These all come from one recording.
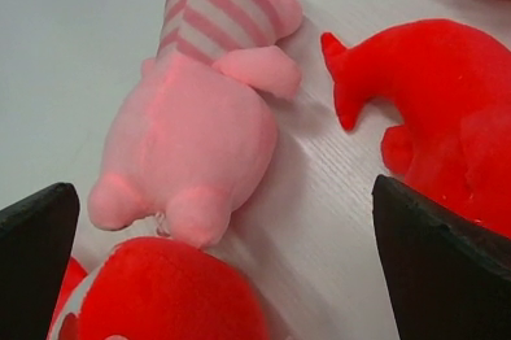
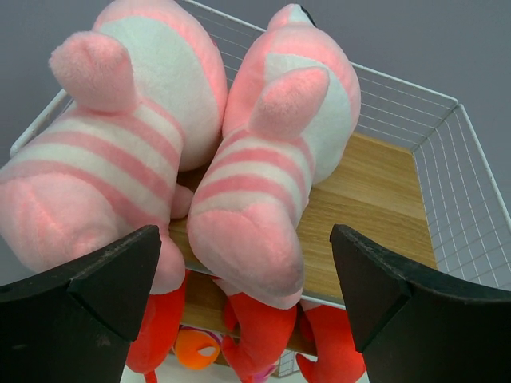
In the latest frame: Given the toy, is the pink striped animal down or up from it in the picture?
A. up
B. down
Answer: A. up
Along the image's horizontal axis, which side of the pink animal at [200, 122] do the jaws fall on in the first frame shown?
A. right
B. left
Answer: A. right
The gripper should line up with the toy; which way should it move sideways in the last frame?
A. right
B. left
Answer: A. right
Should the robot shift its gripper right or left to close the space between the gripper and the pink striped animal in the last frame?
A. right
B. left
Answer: A. right
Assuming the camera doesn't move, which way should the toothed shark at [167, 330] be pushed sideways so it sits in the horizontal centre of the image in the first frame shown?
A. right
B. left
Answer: A. right
